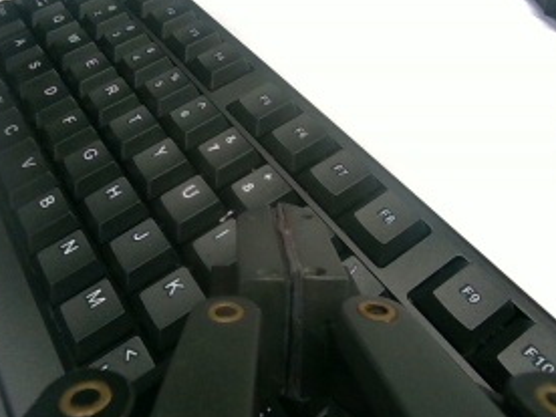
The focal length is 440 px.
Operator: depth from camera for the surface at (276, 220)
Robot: 96 mm.
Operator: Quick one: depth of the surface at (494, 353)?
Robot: 105 mm.
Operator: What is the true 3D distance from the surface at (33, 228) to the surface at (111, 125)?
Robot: 42 mm.
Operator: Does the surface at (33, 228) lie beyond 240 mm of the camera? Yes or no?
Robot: No.
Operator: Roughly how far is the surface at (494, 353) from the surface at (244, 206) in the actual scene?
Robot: 71 mm.
